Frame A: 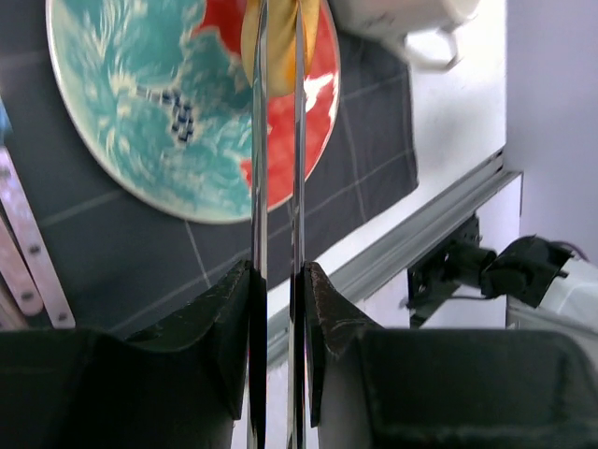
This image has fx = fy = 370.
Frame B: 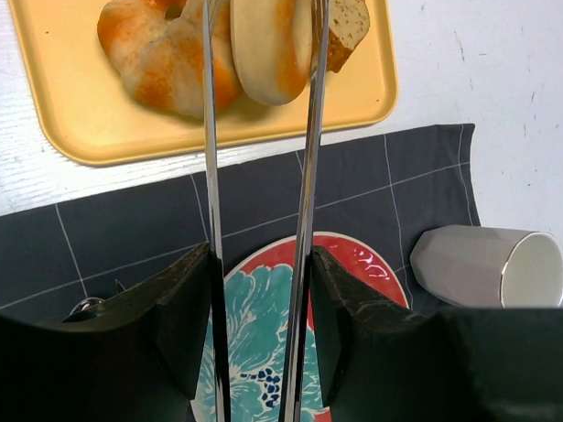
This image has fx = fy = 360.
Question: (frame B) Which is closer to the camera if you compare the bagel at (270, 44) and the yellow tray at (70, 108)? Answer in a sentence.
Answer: Weighing the bagel at (270, 44) against the yellow tray at (70, 108) for camera distance, the nearer is the bagel.

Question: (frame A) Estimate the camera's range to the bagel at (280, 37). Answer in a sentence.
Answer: Along the camera's viewing axis, the bagel at (280, 37) is 8.0 inches out.

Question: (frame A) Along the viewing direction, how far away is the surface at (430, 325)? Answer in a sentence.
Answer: The surface at (430, 325) sits 22.6 inches from the camera.

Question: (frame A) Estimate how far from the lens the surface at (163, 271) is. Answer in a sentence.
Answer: The range from the camera to the surface at (163, 271) is 10.7 inches.

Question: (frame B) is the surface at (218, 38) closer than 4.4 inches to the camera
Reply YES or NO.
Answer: NO

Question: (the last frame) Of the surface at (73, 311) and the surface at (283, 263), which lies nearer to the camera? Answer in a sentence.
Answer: Looking at the surface at (73, 311) and the surface at (283, 263), the camera sits closer to the surface at (73, 311).

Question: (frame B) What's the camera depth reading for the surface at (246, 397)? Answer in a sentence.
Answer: The camera is separated from the surface at (246, 397) by 12.1 inches.

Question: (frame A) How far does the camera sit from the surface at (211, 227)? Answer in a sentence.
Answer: From where the picture was taken, the surface at (211, 227) is about 11.4 inches away.

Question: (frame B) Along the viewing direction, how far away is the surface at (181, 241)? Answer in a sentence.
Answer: Measured from the camera, the surface at (181, 241) is 11.3 inches away.

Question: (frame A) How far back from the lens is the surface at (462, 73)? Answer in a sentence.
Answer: From where the picture was taken, the surface at (462, 73) is about 20.0 inches away.

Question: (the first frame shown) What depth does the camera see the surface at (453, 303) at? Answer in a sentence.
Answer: From the lens, the surface at (453, 303) is about 24.3 inches away.

